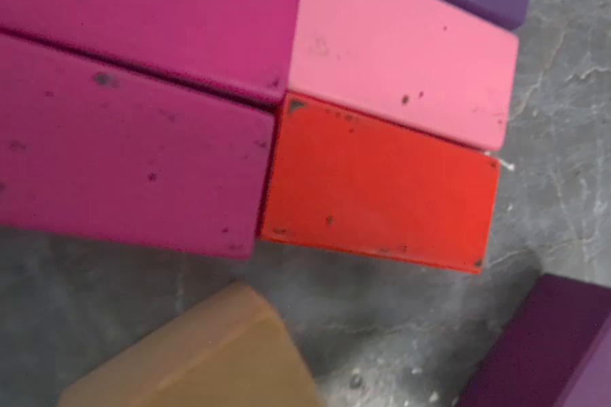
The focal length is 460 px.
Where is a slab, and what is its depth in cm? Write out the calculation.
Location: (8, 132)
Opposite edges: (47, 231), (79, 57)
Size in the image = √((79 − 47)² + (231 − 57)²) = 177 px
Physical size ≈ 2.8 cm
Distance from the camera = focal length × physical size / size in the image = 460 × 2.8 / 177 = 7.3 cm
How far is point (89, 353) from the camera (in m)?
0.09
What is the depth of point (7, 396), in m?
0.09
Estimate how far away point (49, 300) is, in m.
0.09
